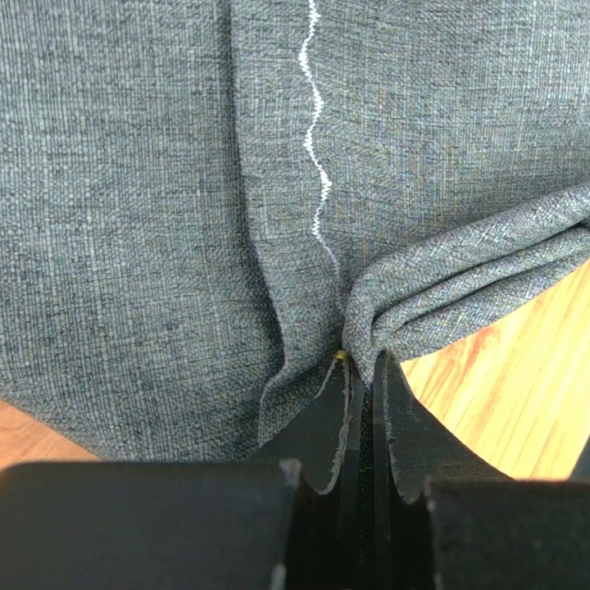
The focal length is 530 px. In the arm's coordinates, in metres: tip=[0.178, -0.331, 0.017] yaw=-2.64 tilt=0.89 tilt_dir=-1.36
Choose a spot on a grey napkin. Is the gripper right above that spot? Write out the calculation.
Grey napkin: pixel (179, 193)
Spot straight below the gripper: (361, 364)
Offset right in the image ~ -0.050 m
Offset up in the image ~ 0.047 m
Image right, in the arm's axes = (cos(yaw), sin(yaw)) = (cos(-2.64), sin(-2.64)) = (-0.877, -0.481)
Image up, in the arm's axes = (-sin(yaw), cos(yaw)) = (0.481, -0.877)
Move = offset right * image right + offset up * image up = -0.050 * (-0.877, -0.481) + 0.047 * (0.481, -0.877) = (0.066, -0.017) m
Goal = tip + move = (0.178, -0.331) + (0.066, -0.017) = (0.244, -0.348) m
Length of the move = sqrt(0.066**2 + (-0.017)**2) = 0.068 m
Lined up (within 0.02 m)? 0.068 >= 0.02, so no
